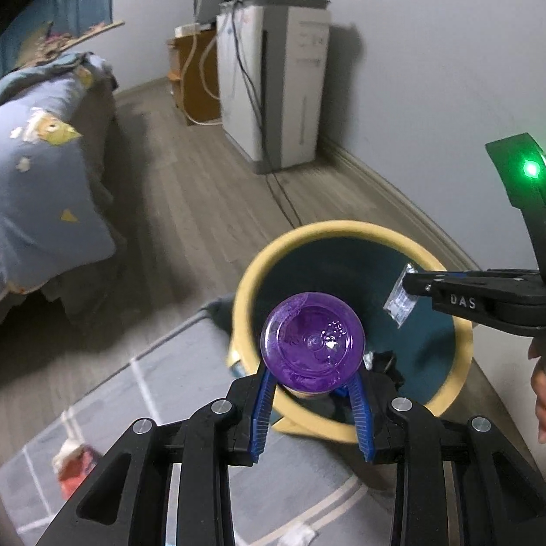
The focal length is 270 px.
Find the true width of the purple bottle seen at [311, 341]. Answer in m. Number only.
0.039
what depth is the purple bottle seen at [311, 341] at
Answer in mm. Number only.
99
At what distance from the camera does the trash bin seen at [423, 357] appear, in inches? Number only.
13.6
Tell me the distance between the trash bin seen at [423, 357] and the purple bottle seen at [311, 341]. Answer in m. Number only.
0.300
